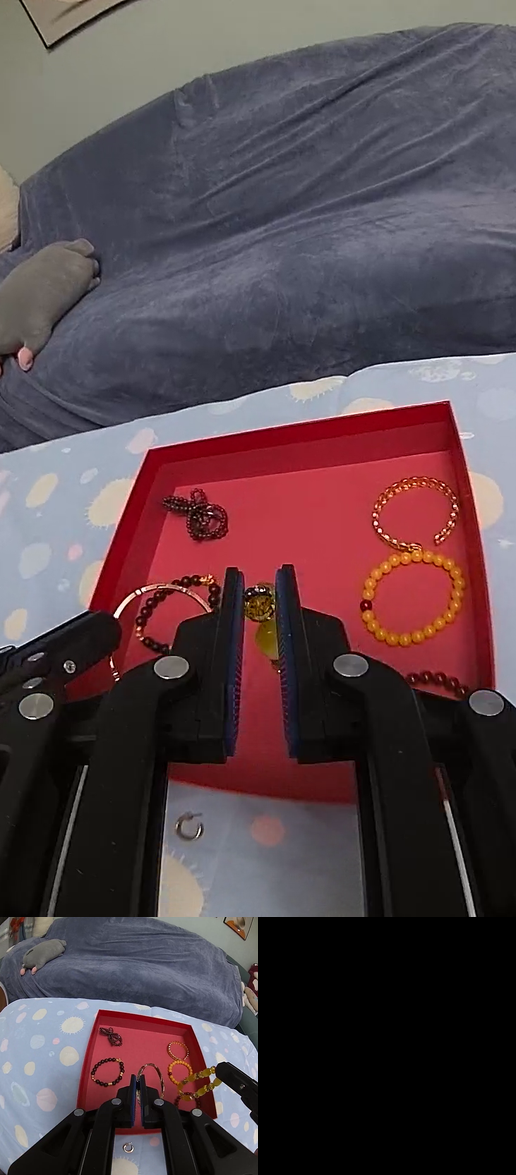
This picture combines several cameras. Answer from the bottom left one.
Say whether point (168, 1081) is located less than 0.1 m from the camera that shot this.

no

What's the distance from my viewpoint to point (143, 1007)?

0.381 m

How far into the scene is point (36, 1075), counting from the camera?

0.197 m

